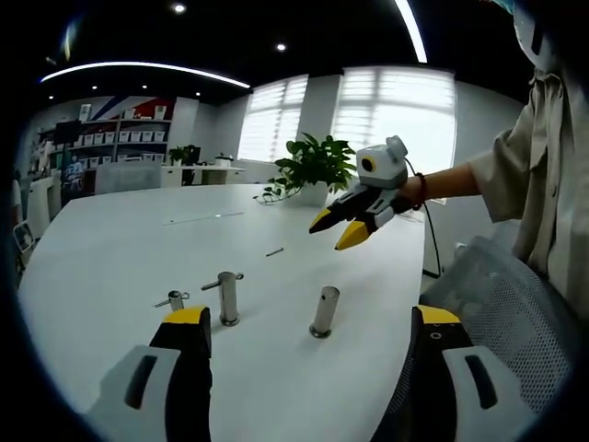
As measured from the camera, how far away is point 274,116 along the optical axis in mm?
3354

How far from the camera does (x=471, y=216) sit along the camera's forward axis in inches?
65.80

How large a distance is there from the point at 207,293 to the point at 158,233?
25.9 centimetres

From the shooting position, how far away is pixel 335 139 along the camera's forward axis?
8.715 ft

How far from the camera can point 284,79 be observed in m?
3.101

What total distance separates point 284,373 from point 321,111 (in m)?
3.166

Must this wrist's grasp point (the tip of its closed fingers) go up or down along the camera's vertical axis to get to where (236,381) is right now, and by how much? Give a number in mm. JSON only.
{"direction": "down", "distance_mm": 85}

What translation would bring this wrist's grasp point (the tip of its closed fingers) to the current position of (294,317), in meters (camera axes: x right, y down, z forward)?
(-0.020, 0.061, 0.118)

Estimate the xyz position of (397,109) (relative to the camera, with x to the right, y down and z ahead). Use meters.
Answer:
(1.175, -1.525, 2.048)

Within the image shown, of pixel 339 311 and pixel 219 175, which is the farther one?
pixel 219 175

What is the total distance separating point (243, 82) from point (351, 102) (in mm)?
2588

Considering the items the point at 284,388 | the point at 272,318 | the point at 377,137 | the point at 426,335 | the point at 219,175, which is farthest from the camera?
the point at 219,175

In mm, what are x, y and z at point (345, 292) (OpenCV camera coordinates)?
(62, 112, 306)

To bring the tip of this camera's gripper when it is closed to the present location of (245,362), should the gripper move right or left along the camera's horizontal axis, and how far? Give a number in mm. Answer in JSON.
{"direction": "left", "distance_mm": 66}

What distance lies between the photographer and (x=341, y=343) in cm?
19.9

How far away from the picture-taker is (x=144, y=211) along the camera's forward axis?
18.61 inches

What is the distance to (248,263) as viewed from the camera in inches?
13.35

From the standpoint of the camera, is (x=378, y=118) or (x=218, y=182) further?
(x=218, y=182)

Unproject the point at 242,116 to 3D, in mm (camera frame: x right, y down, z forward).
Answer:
(-1550, -2564, 3923)

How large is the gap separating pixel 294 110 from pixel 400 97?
1888 millimetres

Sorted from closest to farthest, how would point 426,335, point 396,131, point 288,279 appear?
point 426,335 → point 288,279 → point 396,131

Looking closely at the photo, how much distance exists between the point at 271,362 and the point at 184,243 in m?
0.315

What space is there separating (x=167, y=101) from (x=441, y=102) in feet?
19.439

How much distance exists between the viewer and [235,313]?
7.79 inches

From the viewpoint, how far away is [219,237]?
42.6cm

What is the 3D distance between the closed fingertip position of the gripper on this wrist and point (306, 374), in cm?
9.6

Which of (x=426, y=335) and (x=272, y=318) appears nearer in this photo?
(x=426, y=335)
